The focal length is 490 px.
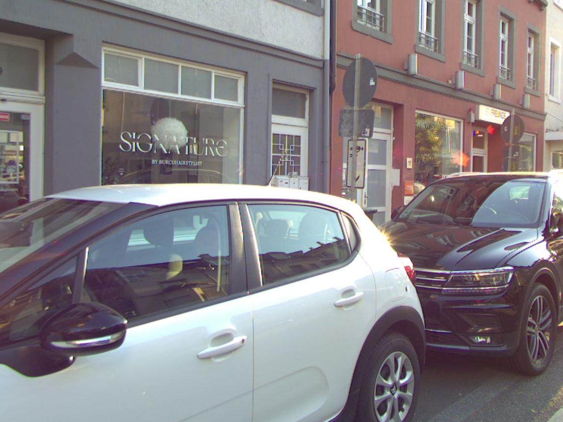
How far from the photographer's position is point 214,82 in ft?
23.8

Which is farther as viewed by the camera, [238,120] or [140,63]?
[238,120]

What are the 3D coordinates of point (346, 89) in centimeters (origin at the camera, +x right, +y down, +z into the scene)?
(82, -148, 609)

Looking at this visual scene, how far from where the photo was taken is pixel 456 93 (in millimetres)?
12385

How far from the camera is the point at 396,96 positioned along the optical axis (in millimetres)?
10526

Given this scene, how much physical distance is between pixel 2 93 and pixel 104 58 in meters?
1.26

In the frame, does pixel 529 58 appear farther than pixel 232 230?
Yes

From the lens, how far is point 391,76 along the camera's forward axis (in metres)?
10.3

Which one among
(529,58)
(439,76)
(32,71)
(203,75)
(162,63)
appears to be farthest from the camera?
(529,58)

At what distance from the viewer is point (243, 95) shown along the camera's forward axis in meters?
7.69

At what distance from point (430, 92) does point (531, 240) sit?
8.19m

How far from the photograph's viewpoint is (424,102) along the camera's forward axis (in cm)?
1140

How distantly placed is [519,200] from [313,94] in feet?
12.8

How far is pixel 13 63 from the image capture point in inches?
226

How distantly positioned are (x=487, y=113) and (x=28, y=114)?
1166 cm

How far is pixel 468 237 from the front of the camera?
4082mm

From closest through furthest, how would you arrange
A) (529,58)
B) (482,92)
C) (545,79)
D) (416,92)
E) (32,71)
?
(32,71)
(416,92)
(482,92)
(529,58)
(545,79)

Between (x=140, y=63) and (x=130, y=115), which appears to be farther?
(x=130, y=115)

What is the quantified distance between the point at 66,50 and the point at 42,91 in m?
0.64

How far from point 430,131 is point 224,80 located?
1130cm

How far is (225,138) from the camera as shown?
26.9 feet

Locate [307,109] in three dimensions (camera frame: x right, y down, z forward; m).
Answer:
(0.48, -1.81, 8.84)

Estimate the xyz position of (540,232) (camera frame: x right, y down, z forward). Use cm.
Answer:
(221, 17, 419)
